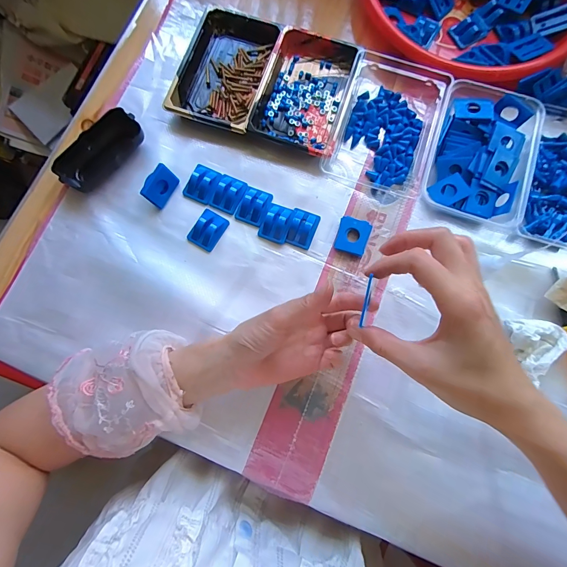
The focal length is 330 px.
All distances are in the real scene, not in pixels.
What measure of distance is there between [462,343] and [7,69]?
1.290 m

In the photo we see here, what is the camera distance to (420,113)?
1.377 ft

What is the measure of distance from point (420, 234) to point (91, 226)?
366 mm

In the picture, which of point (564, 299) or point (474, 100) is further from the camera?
point (474, 100)

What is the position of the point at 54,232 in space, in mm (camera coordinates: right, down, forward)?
(-274, -61, 396)

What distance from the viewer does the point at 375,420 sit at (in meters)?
0.355

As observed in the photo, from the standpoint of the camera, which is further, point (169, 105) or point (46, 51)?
point (46, 51)

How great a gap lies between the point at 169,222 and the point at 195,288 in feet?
0.289

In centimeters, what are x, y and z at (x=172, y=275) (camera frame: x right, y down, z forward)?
(-13.1, -1.0, 39.0)

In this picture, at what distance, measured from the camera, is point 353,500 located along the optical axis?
342 millimetres

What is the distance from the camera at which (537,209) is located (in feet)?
1.270

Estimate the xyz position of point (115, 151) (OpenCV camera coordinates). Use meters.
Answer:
(-0.206, -0.163, 0.403)

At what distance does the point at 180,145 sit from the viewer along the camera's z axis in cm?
41.6

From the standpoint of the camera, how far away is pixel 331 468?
344 mm

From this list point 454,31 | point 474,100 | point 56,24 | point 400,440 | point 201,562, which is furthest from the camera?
point 56,24

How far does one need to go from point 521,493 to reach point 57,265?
0.560 meters

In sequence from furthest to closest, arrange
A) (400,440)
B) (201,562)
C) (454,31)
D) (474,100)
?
(454,31), (474,100), (400,440), (201,562)

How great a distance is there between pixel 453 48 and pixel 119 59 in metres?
0.450

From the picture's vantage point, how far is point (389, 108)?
0.418m

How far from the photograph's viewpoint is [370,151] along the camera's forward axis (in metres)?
0.417

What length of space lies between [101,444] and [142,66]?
0.457 meters

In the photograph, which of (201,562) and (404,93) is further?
(404,93)

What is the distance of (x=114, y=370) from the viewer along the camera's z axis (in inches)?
11.68
